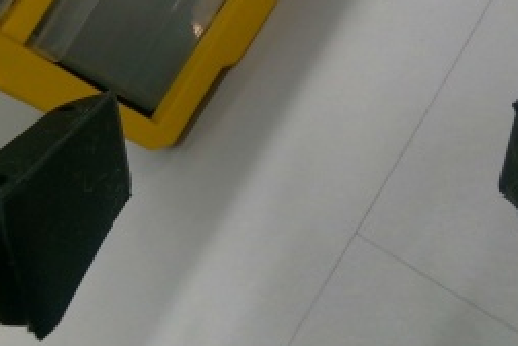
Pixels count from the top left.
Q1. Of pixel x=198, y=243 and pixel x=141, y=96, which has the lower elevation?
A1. It's pixel x=198, y=243.

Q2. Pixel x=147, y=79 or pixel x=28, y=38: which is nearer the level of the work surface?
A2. It's pixel x=147, y=79.

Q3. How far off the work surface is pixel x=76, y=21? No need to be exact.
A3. Its height is 93 mm.

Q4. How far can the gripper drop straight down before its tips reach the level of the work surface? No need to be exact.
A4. The drop is 80 mm.

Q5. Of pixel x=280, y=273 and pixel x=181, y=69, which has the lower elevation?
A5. Pixel x=280, y=273 is lower.

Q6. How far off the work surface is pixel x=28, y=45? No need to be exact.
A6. Its height is 105 mm.

